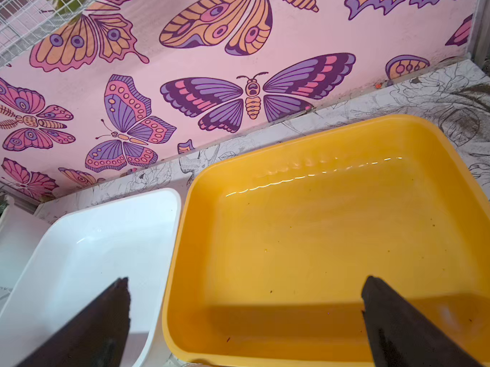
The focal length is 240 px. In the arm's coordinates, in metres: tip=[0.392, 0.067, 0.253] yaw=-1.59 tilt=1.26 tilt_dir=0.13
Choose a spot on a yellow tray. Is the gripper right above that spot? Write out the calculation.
Yellow tray: pixel (346, 203)
Spot straight below the gripper: (328, 354)
Gap right in the image ≈ 0.052 m
Gap up in the image ≈ 0.165 m
Image right, in the arm's axes = (cos(yaw), sin(yaw)) = (cos(-1.59), sin(-1.59)) = (-0.019, -1.000)
Image up, in the arm's axes = (-sin(yaw), cos(yaw)) = (1.000, -0.019)
Move = gap right × image right + gap up × image up = 0.052 × (-0.019, -1.000) + 0.165 × (1.000, -0.019) = (0.164, -0.055) m
Goal = tip + move = (0.392, 0.067) + (0.164, -0.055) = (0.556, 0.012) m
Length of the move = √(0.164² + (-0.055)²) = 0.173 m
Lined up (within 0.02 m)? 0.173 ≥ 0.02, so no
